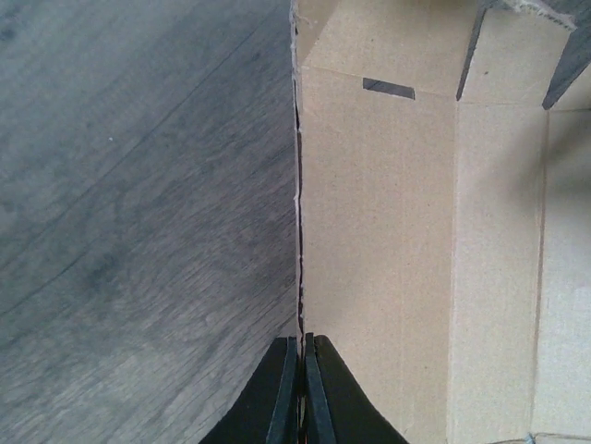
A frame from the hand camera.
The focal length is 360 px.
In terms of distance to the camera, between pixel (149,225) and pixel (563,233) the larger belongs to pixel (149,225).
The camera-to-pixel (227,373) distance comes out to 22 centimetres.
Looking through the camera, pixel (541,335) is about 19 centimetres away.
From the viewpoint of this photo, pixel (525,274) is 19 centimetres away.
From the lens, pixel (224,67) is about 24 centimetres away.
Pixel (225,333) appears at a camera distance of 23 centimetres.
